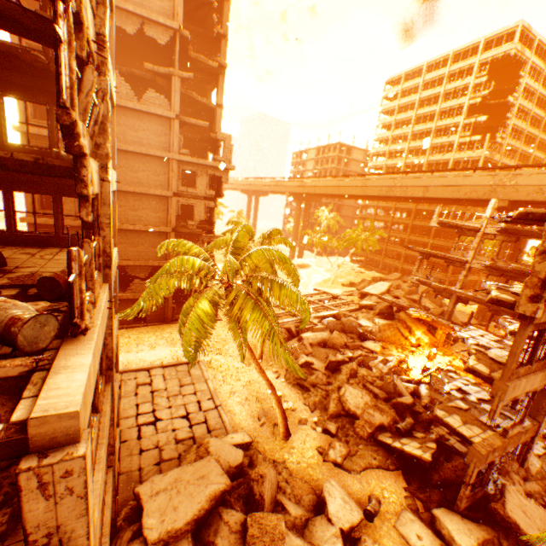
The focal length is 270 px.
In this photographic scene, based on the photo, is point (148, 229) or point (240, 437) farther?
point (148, 229)

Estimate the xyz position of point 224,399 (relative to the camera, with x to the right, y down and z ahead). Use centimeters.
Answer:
(-303, 797, 1717)

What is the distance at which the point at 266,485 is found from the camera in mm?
10273

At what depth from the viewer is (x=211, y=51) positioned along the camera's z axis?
96.6 feet

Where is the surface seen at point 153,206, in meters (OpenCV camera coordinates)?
(-10.43, -5.76, 23.77)

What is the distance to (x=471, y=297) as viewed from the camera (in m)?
22.2

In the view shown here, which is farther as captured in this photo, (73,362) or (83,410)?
(73,362)

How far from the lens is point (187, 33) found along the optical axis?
21703mm

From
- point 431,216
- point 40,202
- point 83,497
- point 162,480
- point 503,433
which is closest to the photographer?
point 83,497

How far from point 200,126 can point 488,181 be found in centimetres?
3115

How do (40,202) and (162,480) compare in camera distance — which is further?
(40,202)

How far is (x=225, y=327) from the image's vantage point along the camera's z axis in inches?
1096

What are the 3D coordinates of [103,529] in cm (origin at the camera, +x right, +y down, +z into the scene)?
(-433, 655, 698)

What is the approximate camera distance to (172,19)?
2092 centimetres

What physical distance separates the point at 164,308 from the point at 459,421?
23965mm

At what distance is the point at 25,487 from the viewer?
286 cm

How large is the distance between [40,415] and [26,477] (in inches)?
23.7

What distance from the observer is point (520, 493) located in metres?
11.1

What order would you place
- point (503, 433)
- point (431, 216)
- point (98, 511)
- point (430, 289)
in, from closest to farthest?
point (98, 511) → point (503, 433) → point (430, 289) → point (431, 216)

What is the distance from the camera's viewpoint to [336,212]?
79.1 m

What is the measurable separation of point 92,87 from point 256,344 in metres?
22.2

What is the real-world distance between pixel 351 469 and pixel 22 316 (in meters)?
14.9

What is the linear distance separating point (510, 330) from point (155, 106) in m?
29.0
